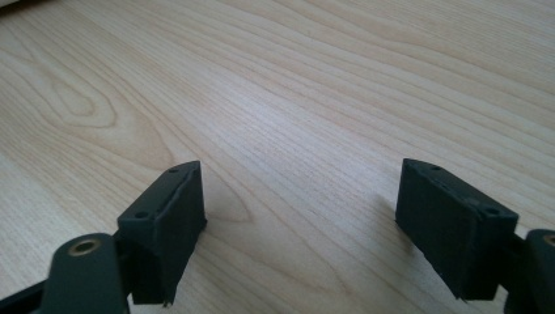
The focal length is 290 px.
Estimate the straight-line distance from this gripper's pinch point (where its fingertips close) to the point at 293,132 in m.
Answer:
0.020

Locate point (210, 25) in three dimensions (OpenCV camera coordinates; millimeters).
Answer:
(-38, -74, 160)

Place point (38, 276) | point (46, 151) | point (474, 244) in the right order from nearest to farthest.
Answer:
point (474, 244)
point (38, 276)
point (46, 151)

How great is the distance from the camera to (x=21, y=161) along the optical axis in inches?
4.56

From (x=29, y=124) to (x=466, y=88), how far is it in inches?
7.96

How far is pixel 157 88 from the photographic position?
0.136 m

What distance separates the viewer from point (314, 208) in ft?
0.348

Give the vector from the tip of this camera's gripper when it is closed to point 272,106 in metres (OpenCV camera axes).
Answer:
(-0.011, -0.030, 0.018)

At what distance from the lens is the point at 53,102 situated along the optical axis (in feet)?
0.432

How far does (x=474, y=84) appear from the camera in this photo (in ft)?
0.451

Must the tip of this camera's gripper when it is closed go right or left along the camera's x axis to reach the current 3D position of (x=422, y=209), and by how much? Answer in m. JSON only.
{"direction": "right", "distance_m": 0.030}

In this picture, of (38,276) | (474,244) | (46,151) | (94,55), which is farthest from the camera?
(94,55)

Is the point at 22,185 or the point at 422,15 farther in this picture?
the point at 422,15

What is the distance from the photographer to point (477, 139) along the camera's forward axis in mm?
121

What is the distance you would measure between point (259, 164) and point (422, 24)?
0.417 ft

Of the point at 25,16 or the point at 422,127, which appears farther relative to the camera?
the point at 25,16

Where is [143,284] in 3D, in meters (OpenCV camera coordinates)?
(-0.029, 0.028, 0.061)

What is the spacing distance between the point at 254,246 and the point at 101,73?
0.380ft

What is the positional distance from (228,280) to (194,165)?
0.132 ft

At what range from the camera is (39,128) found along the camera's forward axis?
4.88 inches

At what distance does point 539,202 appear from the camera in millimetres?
107

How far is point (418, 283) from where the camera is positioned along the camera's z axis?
9.3 cm

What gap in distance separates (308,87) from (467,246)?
9.6 cm

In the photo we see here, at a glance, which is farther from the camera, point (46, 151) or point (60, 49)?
point (60, 49)

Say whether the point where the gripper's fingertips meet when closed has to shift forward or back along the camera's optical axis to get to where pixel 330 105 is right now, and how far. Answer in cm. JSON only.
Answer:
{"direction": "forward", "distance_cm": 1.8}

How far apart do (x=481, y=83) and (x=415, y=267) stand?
0.100 m

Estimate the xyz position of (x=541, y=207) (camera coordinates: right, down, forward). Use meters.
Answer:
(0.099, 0.019, 0.106)
